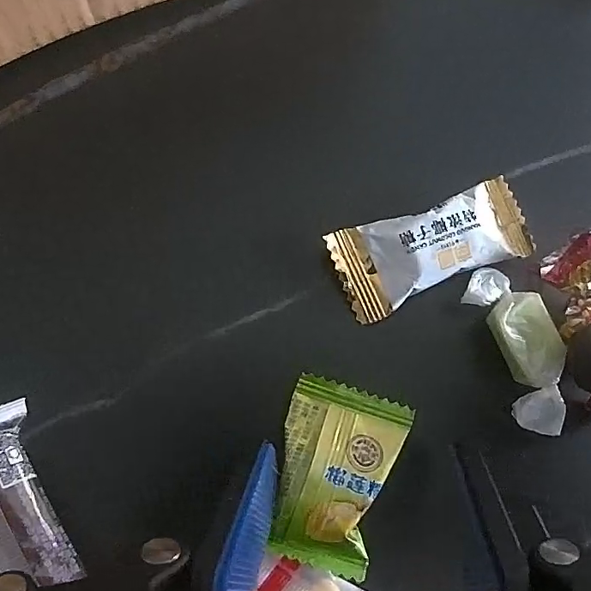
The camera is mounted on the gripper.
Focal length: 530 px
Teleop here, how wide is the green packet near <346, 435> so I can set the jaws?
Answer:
24 mm
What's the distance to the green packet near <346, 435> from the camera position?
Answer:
128 mm
